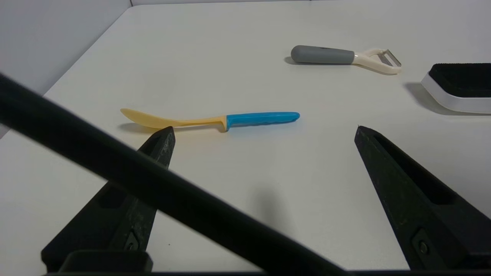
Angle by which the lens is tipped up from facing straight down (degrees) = 45
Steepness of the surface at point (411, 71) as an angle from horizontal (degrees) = 0
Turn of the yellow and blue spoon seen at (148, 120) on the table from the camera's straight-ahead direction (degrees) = 88
